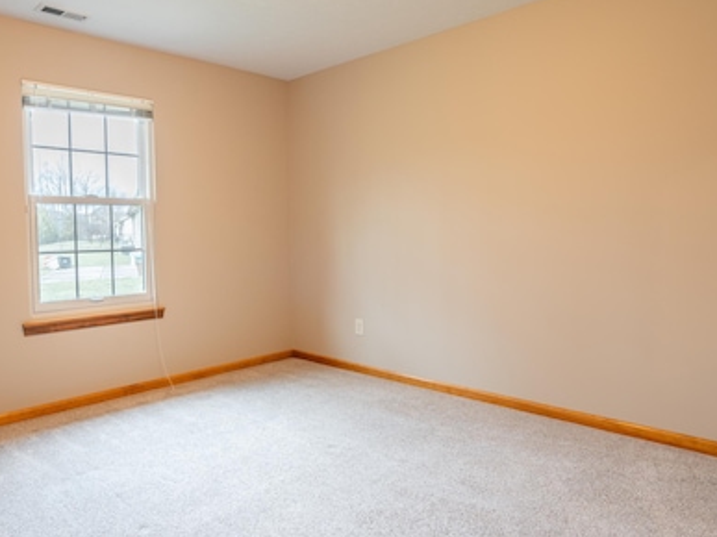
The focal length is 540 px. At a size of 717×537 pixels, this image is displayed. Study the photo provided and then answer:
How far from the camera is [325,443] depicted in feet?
9.21

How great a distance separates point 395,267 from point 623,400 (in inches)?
62.1

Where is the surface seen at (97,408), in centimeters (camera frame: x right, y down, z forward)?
(-165, 89, 320)

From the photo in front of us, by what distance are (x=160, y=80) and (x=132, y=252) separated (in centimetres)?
124

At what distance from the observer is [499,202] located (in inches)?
136

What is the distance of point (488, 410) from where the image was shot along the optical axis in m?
3.42

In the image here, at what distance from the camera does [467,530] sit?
6.70ft

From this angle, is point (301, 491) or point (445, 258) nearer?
point (301, 491)

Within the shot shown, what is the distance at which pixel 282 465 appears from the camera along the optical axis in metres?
2.51

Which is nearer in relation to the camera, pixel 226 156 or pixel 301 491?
pixel 301 491

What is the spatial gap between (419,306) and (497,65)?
1.62m

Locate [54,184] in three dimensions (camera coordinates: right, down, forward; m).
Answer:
(-1.90, -0.53, 3.09)

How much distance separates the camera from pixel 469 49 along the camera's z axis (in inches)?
137

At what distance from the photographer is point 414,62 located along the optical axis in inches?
147

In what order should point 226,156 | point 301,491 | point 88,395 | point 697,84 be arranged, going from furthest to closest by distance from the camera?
point 226,156, point 88,395, point 697,84, point 301,491

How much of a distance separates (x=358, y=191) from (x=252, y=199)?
34.3 inches

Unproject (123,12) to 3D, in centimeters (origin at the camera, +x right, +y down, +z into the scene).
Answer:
(-134, -146, 286)

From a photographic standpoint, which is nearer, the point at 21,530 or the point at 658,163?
the point at 21,530

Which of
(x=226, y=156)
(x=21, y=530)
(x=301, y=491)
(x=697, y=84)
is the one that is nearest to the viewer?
(x=21, y=530)

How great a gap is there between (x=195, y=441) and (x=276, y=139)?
2.64m

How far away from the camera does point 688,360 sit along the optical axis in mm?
2899

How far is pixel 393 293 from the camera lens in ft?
13.0

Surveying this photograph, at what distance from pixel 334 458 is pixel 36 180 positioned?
7.77 ft
